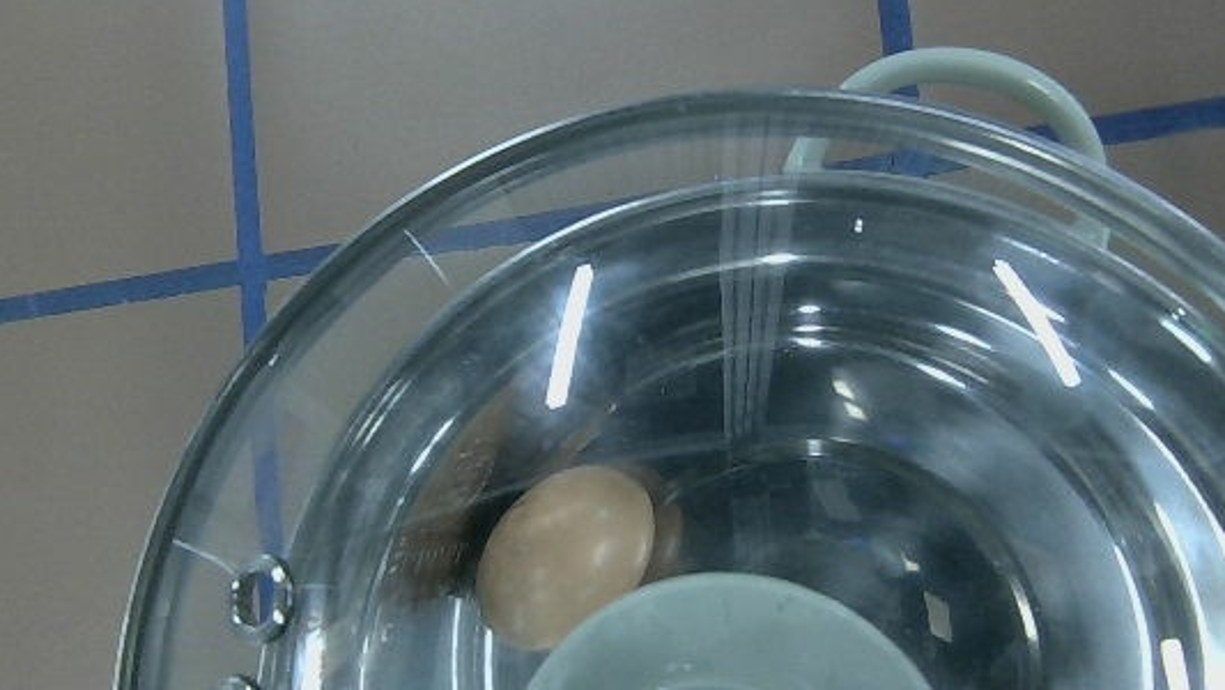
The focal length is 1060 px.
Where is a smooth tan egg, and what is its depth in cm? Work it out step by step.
Location: (568, 550)
Opposite edges: (483, 609), (645, 491)
Size in pixels = √((645 − 483)² + (609 − 491)²) = 200 px
True size ≈ 5.1 cm
Distance = focal length × true size / size in pixels = 1060 × 5.1 / 200 = 27.0 cm
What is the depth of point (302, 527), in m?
0.230
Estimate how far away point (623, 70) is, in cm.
37.5
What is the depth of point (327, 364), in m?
0.222
